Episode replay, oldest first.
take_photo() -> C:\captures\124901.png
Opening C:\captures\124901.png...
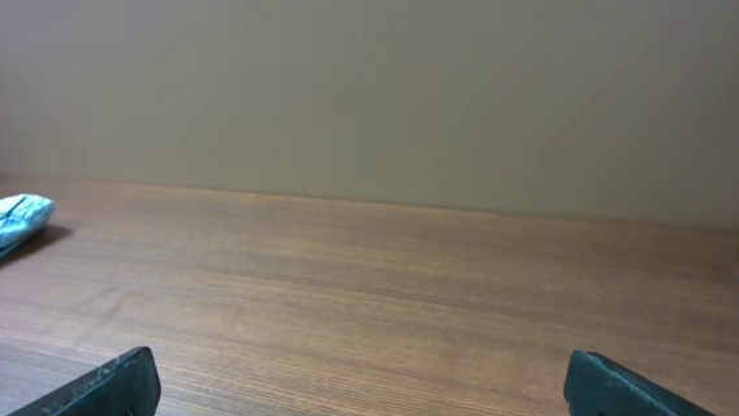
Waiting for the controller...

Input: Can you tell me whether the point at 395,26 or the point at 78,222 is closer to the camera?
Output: the point at 395,26
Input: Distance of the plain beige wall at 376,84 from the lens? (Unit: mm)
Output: ~578 mm
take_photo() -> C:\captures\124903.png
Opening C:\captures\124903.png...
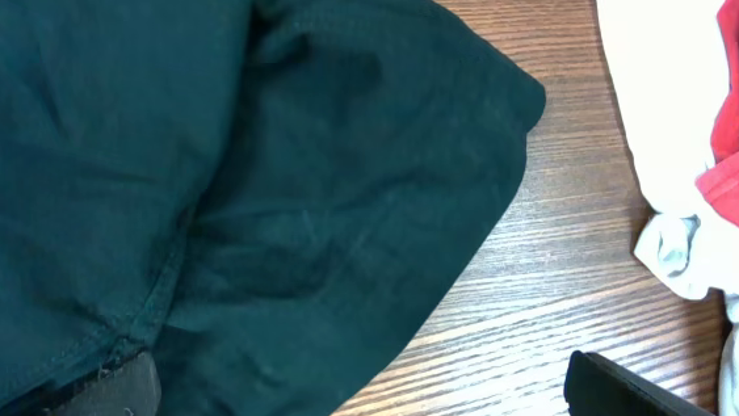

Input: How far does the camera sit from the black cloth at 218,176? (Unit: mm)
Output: ~195 mm
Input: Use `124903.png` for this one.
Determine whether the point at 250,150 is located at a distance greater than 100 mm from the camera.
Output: yes
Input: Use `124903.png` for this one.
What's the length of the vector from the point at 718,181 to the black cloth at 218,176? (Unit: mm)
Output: ~264 mm
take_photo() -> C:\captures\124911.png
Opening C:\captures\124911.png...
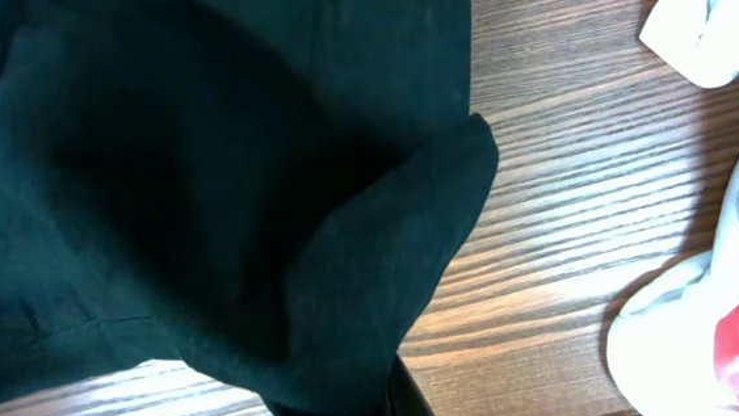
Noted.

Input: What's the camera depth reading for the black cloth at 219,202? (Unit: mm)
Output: ~230 mm
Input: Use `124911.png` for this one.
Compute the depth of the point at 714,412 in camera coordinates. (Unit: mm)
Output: ~271 mm
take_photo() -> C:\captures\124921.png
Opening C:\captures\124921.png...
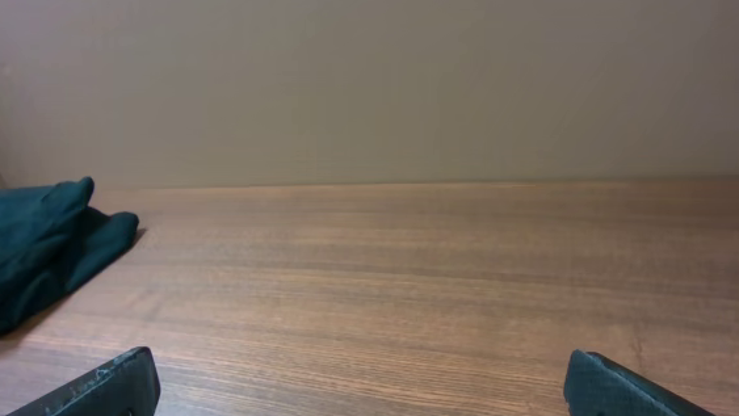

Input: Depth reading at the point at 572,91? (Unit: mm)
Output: ~527 mm
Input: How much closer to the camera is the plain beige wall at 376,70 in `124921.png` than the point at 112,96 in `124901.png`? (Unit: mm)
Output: 122 mm
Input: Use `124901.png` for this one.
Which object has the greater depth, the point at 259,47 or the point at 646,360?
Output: the point at 259,47
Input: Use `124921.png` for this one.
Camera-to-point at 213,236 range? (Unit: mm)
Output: ~575 mm
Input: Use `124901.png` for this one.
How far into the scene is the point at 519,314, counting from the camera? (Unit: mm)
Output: ~401 mm
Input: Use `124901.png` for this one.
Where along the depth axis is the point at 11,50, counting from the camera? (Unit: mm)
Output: ~715 mm
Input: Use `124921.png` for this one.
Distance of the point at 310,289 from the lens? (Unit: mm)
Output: ~438 mm
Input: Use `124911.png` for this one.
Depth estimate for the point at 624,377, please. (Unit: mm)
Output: ~265 mm
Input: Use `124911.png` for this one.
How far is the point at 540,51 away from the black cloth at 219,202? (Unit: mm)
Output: ~181 mm
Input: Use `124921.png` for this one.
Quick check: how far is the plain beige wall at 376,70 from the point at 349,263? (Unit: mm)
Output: ~272 mm
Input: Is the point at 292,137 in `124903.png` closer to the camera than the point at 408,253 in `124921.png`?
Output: yes
